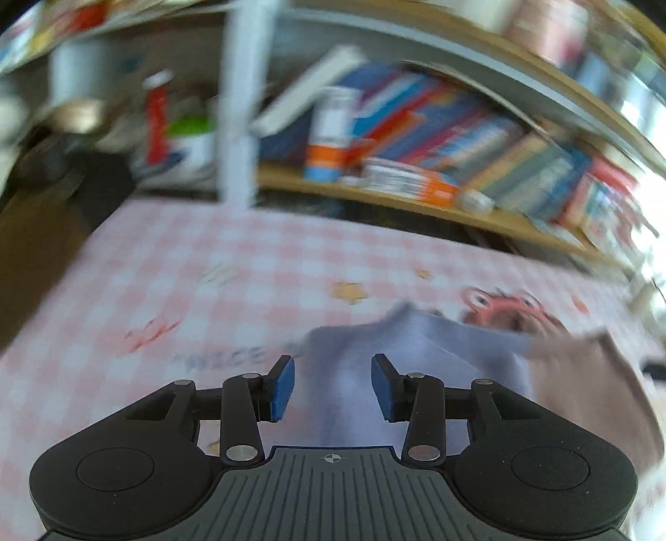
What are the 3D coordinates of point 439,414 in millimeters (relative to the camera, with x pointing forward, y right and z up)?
(76, 28, -34)

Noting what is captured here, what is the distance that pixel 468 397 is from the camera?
0.089m

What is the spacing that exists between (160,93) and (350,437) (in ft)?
1.593

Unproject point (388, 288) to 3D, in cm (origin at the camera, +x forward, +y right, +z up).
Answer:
(34.7, 6.1, -0.1)

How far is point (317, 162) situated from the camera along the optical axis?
42.5cm

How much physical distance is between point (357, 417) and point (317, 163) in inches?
13.81

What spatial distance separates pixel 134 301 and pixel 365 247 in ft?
0.935

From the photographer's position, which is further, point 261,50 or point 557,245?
point 557,245

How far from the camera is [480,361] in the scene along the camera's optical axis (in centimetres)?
24.8

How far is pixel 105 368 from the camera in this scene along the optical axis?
0.665 ft

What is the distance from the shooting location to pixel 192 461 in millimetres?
54

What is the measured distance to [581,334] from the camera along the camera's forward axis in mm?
347

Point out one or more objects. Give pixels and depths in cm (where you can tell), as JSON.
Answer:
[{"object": "pink checked tablecloth", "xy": [166, 266], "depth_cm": 31.0}, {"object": "garment", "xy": [582, 383]}]

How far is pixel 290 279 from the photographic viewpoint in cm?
33.0

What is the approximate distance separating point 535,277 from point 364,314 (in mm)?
332

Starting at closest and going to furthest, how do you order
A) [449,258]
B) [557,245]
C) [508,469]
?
[508,469], [449,258], [557,245]

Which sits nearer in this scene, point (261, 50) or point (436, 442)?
point (436, 442)

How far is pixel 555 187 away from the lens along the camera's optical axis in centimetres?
49.1
